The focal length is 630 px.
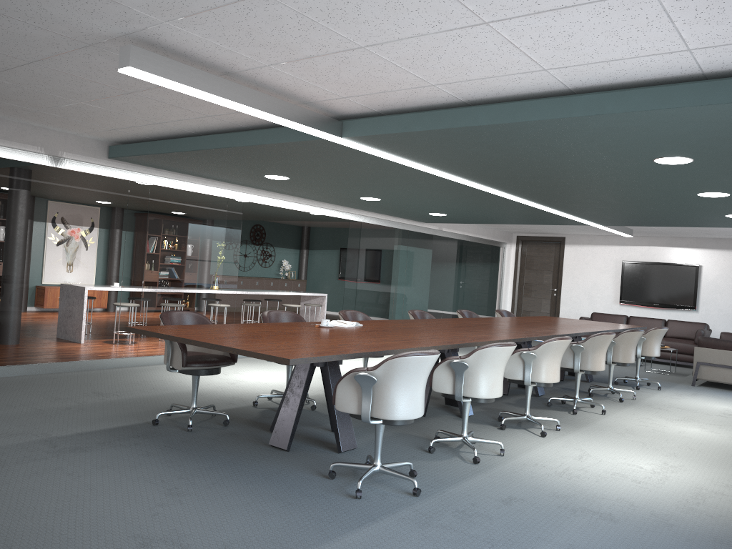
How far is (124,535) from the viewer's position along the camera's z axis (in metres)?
2.58

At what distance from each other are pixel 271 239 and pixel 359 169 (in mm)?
10670

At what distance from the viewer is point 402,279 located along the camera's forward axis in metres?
10.3

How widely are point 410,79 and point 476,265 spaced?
9.17 m

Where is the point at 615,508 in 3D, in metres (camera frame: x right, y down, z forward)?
(1.31, 1.23, 3.34)

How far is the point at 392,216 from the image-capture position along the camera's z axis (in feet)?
32.2

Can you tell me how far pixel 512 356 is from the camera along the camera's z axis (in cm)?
488

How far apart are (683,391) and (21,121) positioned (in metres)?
7.59

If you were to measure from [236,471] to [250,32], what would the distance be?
227 cm

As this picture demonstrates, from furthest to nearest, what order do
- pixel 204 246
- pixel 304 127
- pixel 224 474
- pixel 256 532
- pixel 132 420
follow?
pixel 204 246, pixel 132 420, pixel 304 127, pixel 224 474, pixel 256 532

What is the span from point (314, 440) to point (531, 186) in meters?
3.09

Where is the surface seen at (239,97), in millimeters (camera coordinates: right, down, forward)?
(-711, -991, 3550)

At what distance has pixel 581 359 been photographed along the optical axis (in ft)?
19.0

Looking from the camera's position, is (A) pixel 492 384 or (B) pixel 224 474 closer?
(B) pixel 224 474

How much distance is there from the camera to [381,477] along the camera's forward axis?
355cm

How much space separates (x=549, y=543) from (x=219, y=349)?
1830 mm

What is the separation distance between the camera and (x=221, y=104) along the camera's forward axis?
3.54 m

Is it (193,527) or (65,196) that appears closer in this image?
(193,527)

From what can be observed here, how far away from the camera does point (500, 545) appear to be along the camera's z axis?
2.76 m

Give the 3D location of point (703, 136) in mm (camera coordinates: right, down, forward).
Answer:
(1871, -764, 3520)

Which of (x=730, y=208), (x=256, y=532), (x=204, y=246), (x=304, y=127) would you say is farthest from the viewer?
(x=204, y=246)

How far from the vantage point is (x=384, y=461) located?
12.7 ft
